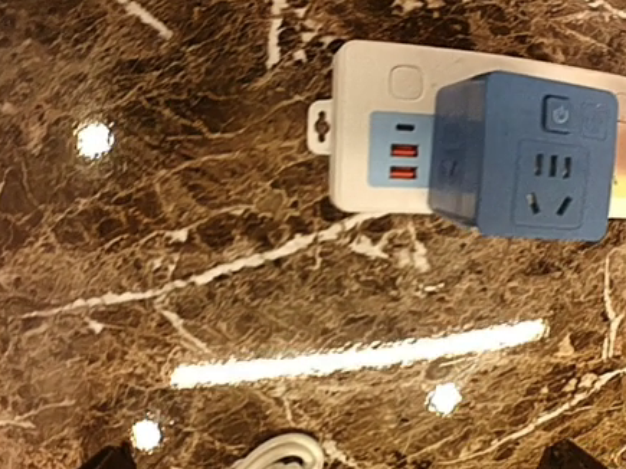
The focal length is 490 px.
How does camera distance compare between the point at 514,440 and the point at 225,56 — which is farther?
the point at 514,440

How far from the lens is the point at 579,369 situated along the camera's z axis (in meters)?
0.278

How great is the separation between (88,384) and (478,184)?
23.2 cm

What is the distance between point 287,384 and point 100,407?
4.38 inches

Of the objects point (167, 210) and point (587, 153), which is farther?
point (167, 210)

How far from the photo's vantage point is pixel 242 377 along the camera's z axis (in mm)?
261

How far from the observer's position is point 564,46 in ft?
0.805

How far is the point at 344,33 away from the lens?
0.237 meters

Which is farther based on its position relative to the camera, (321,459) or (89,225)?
(321,459)

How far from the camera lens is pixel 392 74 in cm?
21.2

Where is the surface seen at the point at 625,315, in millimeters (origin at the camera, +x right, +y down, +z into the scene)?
(203, 55, 275)

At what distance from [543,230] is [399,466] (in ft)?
0.603

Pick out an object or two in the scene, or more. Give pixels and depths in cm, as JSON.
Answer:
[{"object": "long white power strip", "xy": [366, 160], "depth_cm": 21.7}, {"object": "dark brown marble-patterned tabletop", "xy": [100, 230], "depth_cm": 24.3}]

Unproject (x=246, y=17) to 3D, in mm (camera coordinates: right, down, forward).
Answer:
(-34, -109, 232)

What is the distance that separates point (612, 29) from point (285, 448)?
31.4 centimetres

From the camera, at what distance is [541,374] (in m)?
0.276

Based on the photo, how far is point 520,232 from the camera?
0.547 ft

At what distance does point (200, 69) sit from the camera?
0.769 ft
